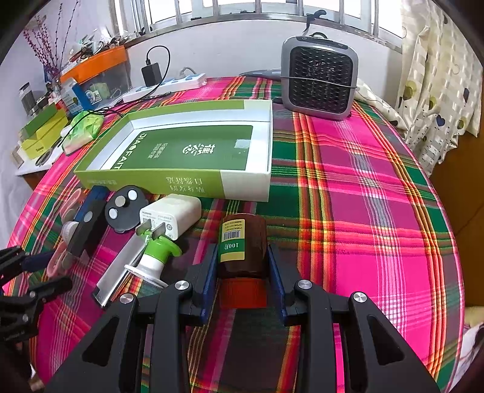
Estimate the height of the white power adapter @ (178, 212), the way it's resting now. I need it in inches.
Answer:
1.5 inches
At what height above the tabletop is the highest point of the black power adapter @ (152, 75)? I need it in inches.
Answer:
3.3 inches
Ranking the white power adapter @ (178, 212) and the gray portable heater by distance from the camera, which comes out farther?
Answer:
the gray portable heater
